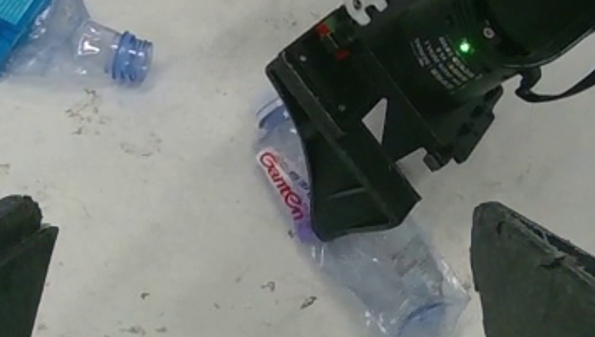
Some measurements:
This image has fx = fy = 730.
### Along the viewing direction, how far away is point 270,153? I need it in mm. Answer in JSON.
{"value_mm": 465}

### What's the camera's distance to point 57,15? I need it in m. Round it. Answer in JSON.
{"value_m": 0.48}

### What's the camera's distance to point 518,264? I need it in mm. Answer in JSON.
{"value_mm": 120}

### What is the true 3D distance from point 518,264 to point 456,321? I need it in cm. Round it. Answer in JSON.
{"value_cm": 31}

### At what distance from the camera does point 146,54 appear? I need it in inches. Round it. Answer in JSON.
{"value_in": 19}

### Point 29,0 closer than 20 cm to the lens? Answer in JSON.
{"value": false}

